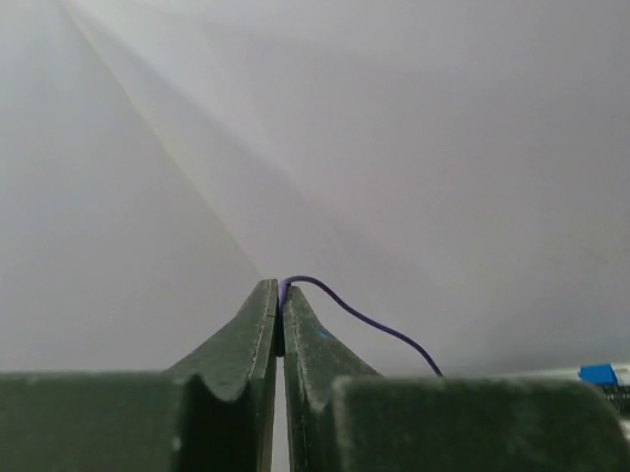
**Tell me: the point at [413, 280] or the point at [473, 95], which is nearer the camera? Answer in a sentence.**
The point at [473, 95] is closer.

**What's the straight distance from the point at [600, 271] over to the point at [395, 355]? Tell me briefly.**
15.8 inches or so.

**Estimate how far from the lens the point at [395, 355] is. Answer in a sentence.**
I'd say 36.7 inches.

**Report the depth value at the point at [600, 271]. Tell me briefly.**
Approximately 26.2 inches.

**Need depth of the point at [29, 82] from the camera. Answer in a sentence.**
It's about 26.9 inches away.

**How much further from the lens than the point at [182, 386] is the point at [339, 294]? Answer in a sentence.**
The point at [339, 294] sits 34.1 inches further back.

